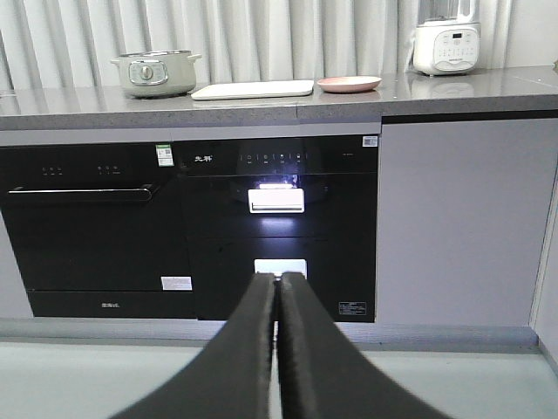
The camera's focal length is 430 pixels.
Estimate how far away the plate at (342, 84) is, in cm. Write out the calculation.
True span ≈ 18.4 cm
Edge pixels: (318, 84), (378, 84)
Apparent span = 378 − 318 = 60 px
Distance = focal length × true span / apparent span = 430 × 18.4 / 60 = 131.9 cm
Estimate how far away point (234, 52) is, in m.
1.77
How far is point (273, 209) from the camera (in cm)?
130.0
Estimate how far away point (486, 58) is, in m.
1.64
